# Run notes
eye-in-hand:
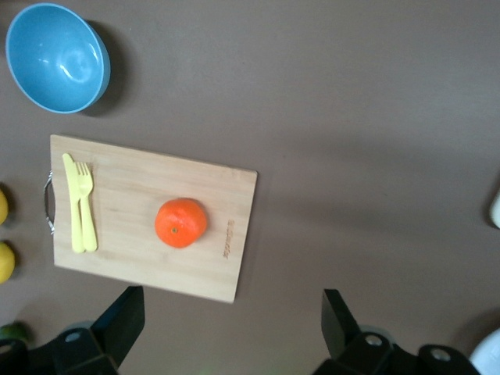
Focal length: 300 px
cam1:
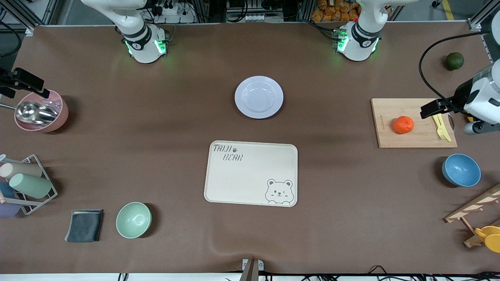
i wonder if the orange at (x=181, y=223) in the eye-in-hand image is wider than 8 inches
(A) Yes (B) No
(B)

